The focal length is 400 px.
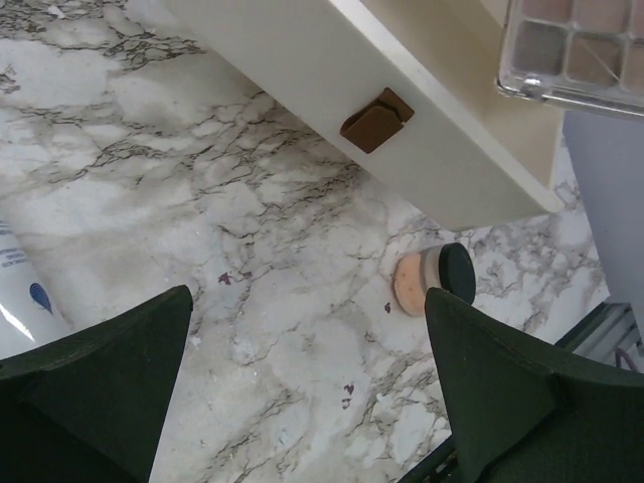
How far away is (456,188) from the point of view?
251 millimetres

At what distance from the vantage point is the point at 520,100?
0.296m

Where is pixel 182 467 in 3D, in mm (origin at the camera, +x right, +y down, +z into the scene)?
(-89, 138, 244)

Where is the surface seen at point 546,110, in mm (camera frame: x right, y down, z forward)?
(155, -95, 274)

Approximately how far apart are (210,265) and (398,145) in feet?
0.486

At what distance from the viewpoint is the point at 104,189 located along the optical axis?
0.796 ft

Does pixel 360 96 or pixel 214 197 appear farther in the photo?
pixel 214 197

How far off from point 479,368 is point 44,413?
95mm

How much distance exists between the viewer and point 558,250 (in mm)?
550

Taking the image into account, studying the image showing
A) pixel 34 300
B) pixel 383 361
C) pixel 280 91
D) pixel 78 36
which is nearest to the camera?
pixel 34 300

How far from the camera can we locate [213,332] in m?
0.267

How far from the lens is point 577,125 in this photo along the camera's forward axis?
2.004 ft

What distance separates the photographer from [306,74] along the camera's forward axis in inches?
8.17

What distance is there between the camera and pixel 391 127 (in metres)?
0.213

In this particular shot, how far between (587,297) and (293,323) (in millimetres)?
497

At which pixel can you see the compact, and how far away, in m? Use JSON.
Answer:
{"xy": [435, 279], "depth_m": 0.353}

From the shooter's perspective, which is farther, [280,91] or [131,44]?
[131,44]

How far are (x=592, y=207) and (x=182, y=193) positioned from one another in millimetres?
635
